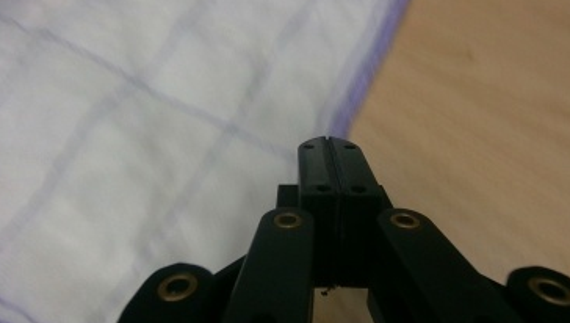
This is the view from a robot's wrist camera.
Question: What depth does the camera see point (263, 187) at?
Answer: Its depth is about 12 cm.

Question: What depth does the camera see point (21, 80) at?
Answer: Its depth is about 14 cm.

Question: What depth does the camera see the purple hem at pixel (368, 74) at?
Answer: Its depth is about 15 cm.

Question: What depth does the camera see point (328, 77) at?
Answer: Its depth is about 15 cm.

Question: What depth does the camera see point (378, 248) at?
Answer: Its depth is about 7 cm.

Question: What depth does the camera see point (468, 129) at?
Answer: Its depth is about 14 cm.

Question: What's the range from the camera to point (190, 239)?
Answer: Approximately 11 cm.

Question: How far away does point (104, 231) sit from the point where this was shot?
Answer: 11 cm or so.

